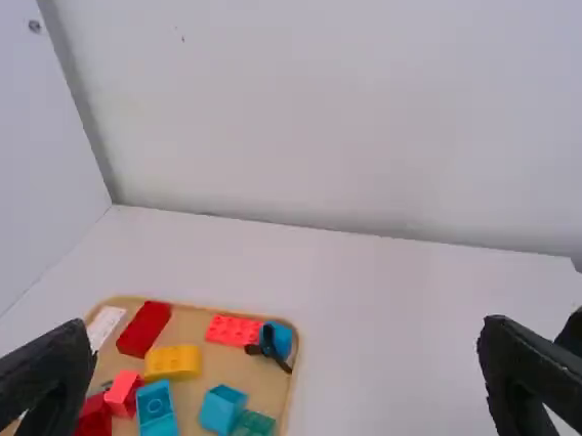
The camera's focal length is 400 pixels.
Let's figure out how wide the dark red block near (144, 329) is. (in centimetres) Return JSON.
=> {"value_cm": 3.4}
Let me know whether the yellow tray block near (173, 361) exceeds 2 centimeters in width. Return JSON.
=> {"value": true}
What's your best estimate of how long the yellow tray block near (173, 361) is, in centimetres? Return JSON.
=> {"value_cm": 5.8}
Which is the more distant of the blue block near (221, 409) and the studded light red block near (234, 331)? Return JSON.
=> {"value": "studded light red block"}
